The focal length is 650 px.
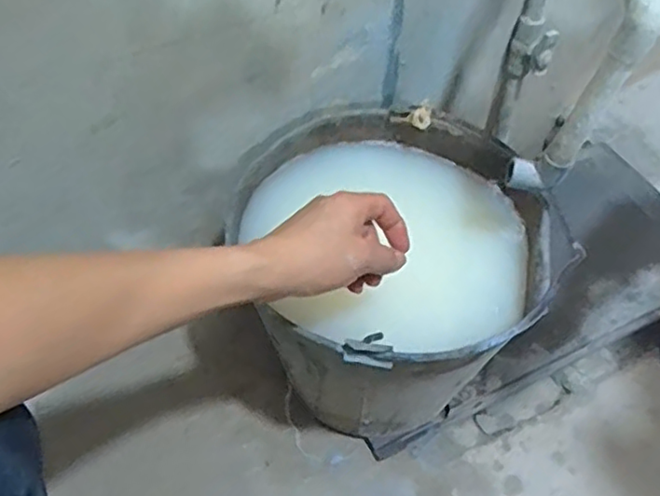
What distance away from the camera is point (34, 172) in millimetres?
609

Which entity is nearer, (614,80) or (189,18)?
(614,80)

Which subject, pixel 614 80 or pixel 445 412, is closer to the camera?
pixel 614 80

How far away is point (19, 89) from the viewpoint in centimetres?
54.4

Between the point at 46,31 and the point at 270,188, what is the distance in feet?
0.840

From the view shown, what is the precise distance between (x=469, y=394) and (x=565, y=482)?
0.145 meters

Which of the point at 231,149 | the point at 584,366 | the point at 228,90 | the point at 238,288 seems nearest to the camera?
the point at 238,288

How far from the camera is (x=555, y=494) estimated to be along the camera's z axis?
29.27 inches

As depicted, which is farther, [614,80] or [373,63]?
[373,63]

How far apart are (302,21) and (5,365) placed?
483 millimetres

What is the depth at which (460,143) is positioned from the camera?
0.701 meters

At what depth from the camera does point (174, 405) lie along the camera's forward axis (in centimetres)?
77.5

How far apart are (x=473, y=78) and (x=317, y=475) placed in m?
0.587

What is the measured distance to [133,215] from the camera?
730mm

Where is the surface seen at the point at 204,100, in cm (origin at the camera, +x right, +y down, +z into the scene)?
(-13.0, -15.4, 67.1)

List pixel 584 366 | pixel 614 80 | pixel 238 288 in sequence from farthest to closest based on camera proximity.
pixel 584 366
pixel 614 80
pixel 238 288

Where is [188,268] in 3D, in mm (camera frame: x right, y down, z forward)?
(-87, 13, 397)

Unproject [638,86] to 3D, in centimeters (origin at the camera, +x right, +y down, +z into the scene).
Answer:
(59.2, -31.1, 124.0)

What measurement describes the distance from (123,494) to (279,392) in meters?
0.221

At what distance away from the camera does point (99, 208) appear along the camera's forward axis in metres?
0.691

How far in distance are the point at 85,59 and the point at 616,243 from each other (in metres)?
0.752

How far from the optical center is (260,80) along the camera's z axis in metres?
0.700

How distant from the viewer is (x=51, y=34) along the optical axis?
1.734 feet
